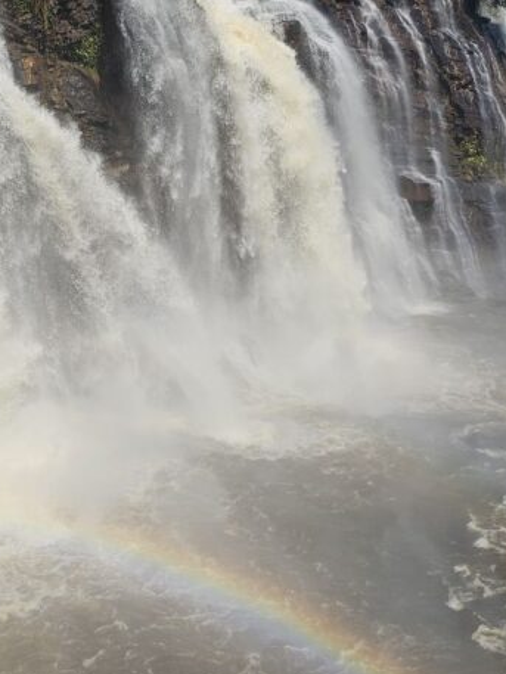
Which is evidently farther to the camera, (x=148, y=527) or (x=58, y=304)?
(x=58, y=304)

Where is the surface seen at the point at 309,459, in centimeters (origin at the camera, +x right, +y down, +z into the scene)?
(99, 215, 1548)

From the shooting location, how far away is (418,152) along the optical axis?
27.9 m

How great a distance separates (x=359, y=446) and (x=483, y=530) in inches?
131

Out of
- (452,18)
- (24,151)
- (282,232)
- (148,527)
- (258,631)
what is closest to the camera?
(258,631)

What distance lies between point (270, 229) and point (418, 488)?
885cm

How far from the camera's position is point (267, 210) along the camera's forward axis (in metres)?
21.1

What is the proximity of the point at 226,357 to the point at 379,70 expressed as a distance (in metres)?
12.8

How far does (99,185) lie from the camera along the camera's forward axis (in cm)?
1798

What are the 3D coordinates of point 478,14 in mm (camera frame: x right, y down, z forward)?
(9396, -13515, 34490)

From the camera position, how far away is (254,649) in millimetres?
10533

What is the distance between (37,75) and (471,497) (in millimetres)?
12551

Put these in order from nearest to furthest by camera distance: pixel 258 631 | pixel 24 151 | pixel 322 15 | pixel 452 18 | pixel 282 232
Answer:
pixel 258 631 → pixel 24 151 → pixel 282 232 → pixel 322 15 → pixel 452 18

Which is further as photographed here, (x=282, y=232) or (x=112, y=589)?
(x=282, y=232)

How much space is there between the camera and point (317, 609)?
11.3m

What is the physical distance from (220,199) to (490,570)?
11.3 m

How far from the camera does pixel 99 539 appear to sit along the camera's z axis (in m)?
12.6

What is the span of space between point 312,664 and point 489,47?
93.7 ft

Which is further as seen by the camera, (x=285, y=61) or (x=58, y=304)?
(x=285, y=61)

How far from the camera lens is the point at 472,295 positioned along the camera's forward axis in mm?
27414

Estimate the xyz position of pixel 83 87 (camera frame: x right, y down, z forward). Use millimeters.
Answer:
(-3923, -5778, 18849)

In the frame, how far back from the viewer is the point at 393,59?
27.6 m

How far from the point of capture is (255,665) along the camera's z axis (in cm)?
1024
